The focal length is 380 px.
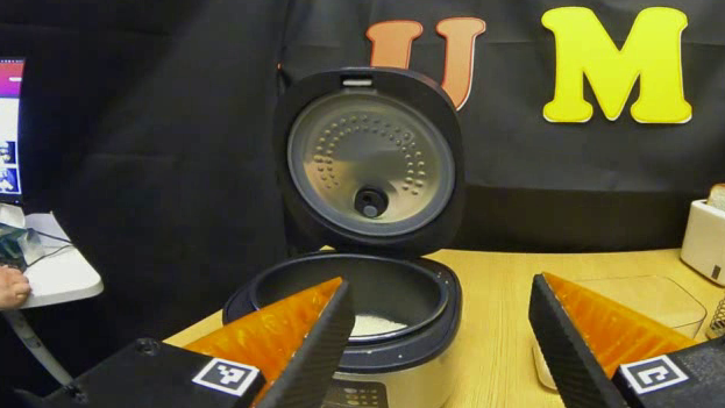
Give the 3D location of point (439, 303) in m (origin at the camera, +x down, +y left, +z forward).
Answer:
(0.105, -0.064, 0.319)

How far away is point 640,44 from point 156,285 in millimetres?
1338

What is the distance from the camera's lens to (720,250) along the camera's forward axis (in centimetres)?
41.5

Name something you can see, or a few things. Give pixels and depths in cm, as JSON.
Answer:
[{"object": "rice cooker", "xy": [388, 367], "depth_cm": 23.8}]

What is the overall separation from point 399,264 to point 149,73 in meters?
0.775

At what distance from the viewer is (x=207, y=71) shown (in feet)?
2.728

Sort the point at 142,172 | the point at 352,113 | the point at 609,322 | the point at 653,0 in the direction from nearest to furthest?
the point at 609,322 < the point at 352,113 < the point at 653,0 < the point at 142,172

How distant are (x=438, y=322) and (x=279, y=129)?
0.262m

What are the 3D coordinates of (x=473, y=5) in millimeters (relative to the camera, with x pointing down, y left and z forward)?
(-522, -242, 711)

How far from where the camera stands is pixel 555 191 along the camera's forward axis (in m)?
0.712

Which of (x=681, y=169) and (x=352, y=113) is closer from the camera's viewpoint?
(x=352, y=113)

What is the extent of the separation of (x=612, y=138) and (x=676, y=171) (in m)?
0.171

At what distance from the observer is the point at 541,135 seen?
700mm

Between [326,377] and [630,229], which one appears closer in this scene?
[326,377]

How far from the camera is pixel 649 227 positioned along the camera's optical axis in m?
0.630

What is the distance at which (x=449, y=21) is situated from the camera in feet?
2.456

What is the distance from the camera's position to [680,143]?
53.8cm

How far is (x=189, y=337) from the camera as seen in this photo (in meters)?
0.437
